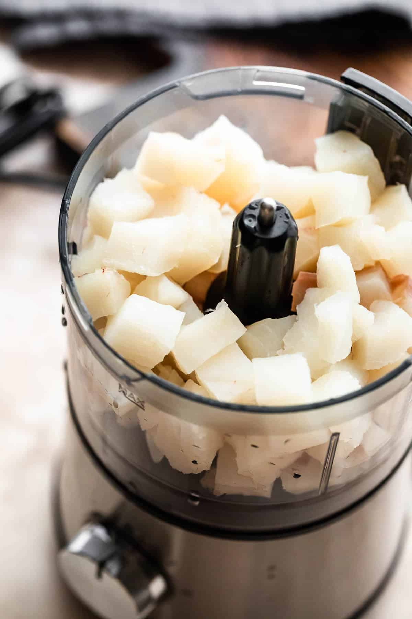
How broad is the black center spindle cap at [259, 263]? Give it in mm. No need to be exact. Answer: roughly 23 mm
